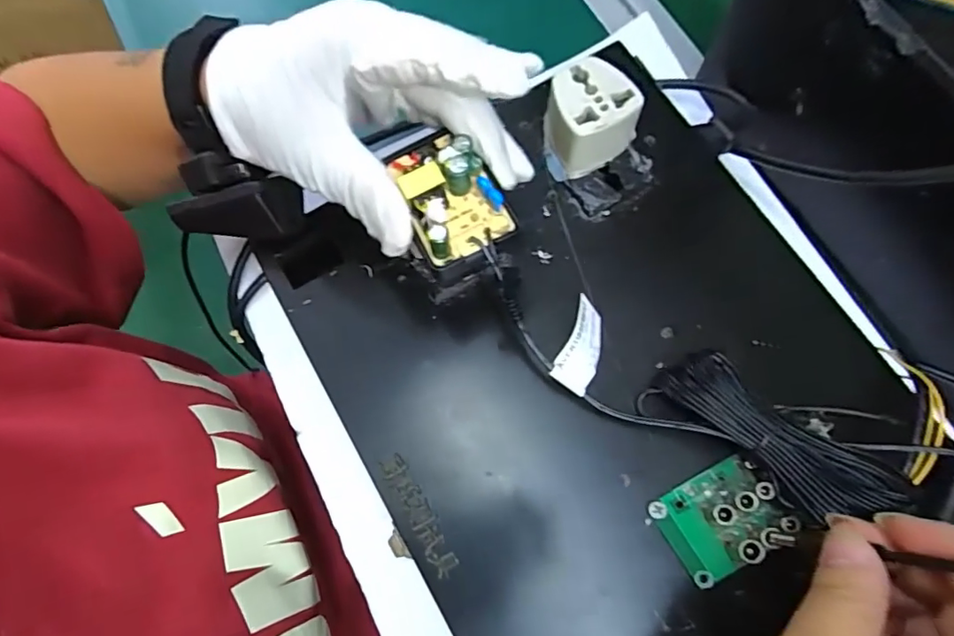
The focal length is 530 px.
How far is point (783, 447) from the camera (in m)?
0.210
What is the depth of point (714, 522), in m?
0.206
